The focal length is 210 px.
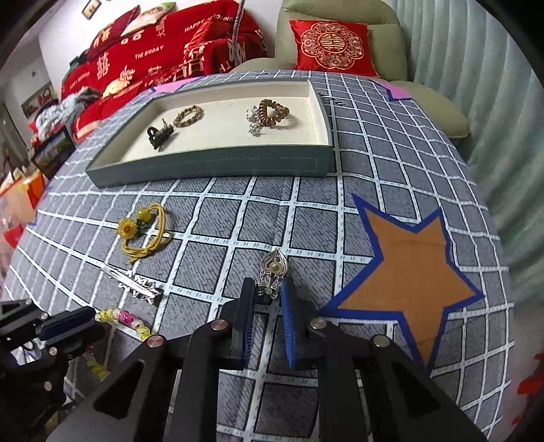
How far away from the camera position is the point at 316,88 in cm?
31.7

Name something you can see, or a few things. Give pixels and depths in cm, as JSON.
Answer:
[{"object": "tray", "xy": [211, 167], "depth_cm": 18.1}, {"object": "silver brooch", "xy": [273, 267], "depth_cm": 13.7}]

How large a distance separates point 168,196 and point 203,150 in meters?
0.056

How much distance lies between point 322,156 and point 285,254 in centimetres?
8.7

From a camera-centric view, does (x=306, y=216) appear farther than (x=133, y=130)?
No

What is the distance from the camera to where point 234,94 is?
11.51 inches

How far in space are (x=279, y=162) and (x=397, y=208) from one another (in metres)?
0.113

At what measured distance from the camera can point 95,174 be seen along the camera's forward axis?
7.38 inches

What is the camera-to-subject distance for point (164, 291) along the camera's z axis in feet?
0.444

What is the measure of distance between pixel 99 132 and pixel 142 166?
354 millimetres

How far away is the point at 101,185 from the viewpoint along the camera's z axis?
0.205 meters

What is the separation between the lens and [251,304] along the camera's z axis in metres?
0.097

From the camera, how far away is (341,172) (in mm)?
184

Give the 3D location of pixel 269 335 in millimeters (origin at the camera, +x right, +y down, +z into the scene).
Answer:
(2, 62, 116)

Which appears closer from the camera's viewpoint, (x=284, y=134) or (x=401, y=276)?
(x=401, y=276)

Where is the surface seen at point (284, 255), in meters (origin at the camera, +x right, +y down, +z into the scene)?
(0.012, 0.015, 0.141)

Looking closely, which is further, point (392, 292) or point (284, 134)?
point (284, 134)

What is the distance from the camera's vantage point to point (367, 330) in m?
0.111
